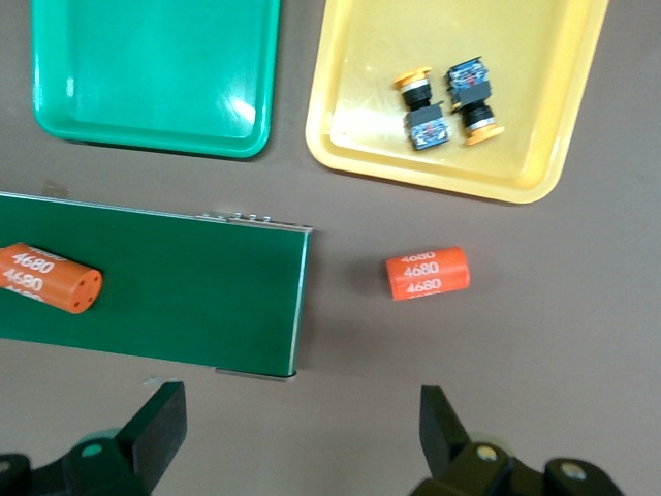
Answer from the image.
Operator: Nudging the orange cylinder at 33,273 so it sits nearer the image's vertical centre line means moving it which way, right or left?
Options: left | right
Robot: right
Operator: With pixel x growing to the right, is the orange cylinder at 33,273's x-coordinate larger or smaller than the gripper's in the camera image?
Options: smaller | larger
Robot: smaller
